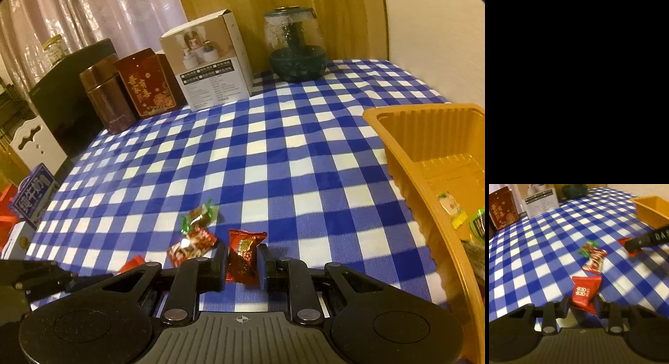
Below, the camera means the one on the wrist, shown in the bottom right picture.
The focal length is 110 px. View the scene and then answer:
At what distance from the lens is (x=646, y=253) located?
0.220 m

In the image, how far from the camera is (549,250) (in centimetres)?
26.2

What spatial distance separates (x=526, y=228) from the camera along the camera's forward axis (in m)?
0.344

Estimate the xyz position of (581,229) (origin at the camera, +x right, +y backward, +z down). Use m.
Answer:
(0.006, -0.296, -0.122)

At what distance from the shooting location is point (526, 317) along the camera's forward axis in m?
0.072

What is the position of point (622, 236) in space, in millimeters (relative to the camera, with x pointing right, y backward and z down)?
(108, -261, -93)

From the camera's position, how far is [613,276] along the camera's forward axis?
199 mm

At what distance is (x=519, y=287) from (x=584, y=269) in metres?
0.134

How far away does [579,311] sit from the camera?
17.0cm

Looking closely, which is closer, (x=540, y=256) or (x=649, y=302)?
(x=649, y=302)

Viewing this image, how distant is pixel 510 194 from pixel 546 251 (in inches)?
12.16

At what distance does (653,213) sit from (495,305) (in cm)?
43.8

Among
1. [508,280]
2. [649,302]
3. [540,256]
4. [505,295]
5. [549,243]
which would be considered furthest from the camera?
[549,243]

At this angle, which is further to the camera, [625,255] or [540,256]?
[540,256]

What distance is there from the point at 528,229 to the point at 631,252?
1.051ft

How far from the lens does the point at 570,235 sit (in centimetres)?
28.5

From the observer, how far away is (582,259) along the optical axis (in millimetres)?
232

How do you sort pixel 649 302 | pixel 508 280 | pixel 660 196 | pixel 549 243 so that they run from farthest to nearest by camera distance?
1. pixel 660 196
2. pixel 549 243
3. pixel 508 280
4. pixel 649 302

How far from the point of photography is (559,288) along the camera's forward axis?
0.648 feet

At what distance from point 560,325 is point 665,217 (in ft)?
1.060

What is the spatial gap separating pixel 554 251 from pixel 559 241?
0.037 meters

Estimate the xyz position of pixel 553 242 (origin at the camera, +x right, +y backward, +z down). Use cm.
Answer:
(-6.4, -27.6, -7.7)

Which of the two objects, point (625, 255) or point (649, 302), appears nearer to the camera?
point (649, 302)
